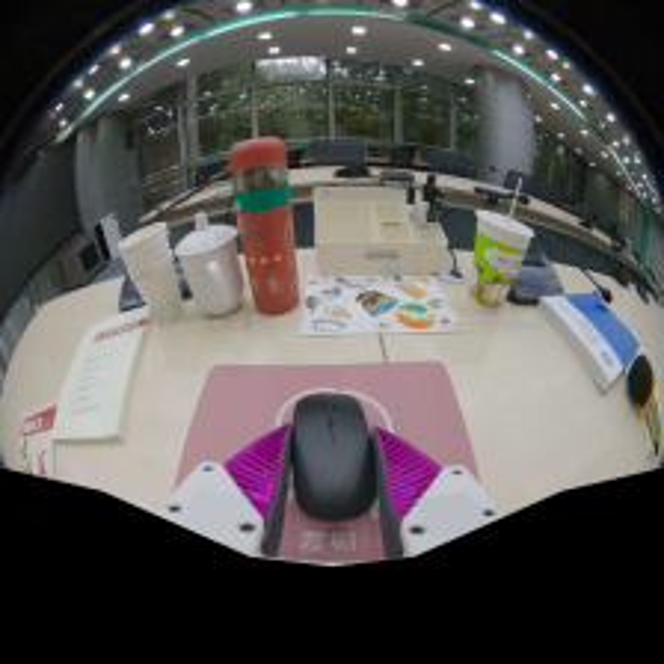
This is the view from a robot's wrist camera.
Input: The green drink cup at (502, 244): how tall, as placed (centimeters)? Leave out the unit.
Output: 13.4
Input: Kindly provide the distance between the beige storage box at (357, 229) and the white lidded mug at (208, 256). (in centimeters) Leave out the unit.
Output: 25.0
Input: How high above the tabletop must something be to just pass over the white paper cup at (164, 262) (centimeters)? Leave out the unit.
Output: 10.4
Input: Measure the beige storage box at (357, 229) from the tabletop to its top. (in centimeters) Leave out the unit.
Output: 11.3
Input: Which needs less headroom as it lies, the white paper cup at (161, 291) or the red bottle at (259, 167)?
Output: white paper cup
